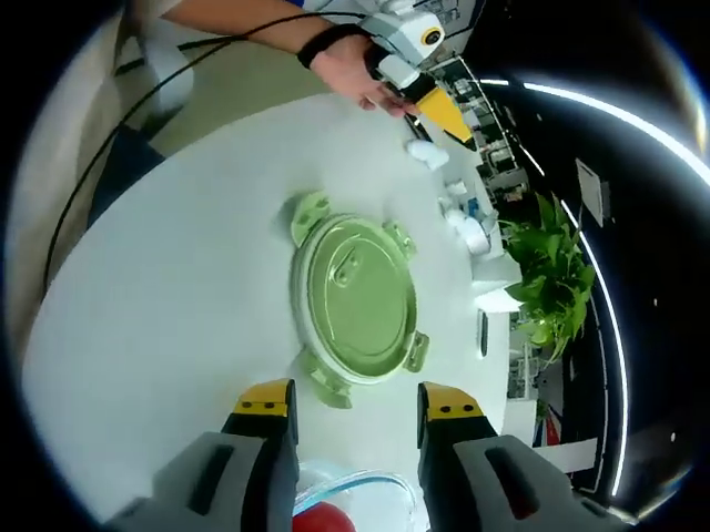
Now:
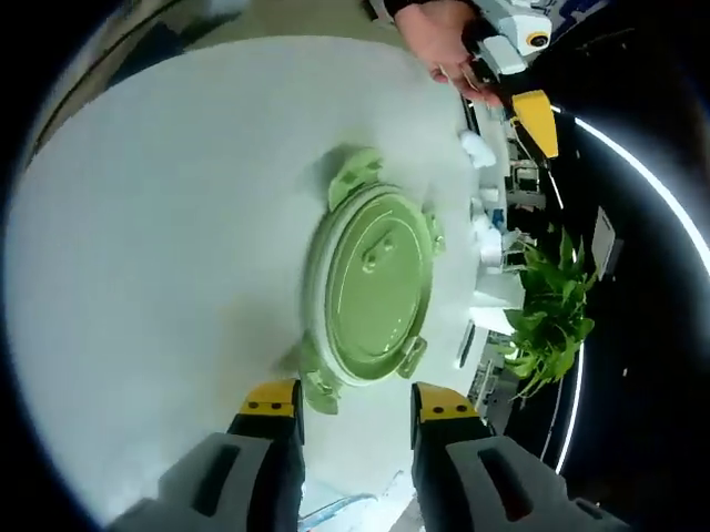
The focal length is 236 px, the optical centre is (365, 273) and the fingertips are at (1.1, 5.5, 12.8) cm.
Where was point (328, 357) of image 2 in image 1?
[329, 361]
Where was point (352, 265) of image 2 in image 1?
[328, 284]
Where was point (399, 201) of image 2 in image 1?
[357, 223]
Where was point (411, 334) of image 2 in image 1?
[408, 331]
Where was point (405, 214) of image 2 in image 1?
[365, 232]
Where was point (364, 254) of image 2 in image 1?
[335, 273]
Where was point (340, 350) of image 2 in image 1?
[338, 354]
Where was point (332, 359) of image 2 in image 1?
[333, 362]
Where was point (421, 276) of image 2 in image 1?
[400, 280]
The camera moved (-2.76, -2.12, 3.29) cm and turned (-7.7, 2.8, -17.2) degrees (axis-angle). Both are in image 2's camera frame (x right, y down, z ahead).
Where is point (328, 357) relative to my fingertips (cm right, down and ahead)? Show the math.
Same point in image 1: (329, 361)
Lens distortion: small
Without the rotation = (329, 361) rotated by (7.7, -2.8, 17.2) degrees = (300, 312)
Parallax in y = 312 - 357 = -45 px
Pixels from centre = 312 - 273 = 39 px
Depth = (focal length * move down - pixels from centre * move ahead) / parallax = (236 * (-2.12) - 39 * 3.29) / (-45) = (-500.32 - 128.31) / (-45) = -628.63 / (-45) = 14.0 cm
Right of the camera: about -2.3 cm
Down from the camera: about 5.2 cm
Offset = (right, down, depth) - fingertips = (-2.3, 5.2, 14.0) - (1.1, 5.5, 12.8) = (-3.4, -0.3, 1.2) cm
Would closing now pinch that exact spot? maybe
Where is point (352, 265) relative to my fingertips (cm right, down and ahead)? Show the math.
Same point in image 1: (328, 284)
Lens distortion: small
Without the rotation = (328, 284) rotated by (7.7, -2.8, 17.2) degrees = (319, 239)
Parallax in x = 319 - 352 = -33 px
Pixels from centre = 319 - 365 = -46 px
Depth = (focal length * move right - pixels from centre * move ahead) / parallax = (236 * (-2.76) - (-46) * 3.29) / (-33) = (-651.36 - (-151.34)) / (-33) = -500.02 / (-33) = 15.2 cm
Right of the camera = (x - centre x) * depth / focal length = (352 - 365) * 15.2 / 236 = -0.8 cm
Down from the camera = (y - centre y) * depth / focal length = (265 - 273) * 15.2 / 236 = -0.5 cm
Offset = (right, down, depth) - fingertips = (-0.8, -0.5, 15.2) - (1.1, 5.5, 12.8) = (-1.9, -6.0, 2.4) cm
Would closing now pinch that exact spot? no
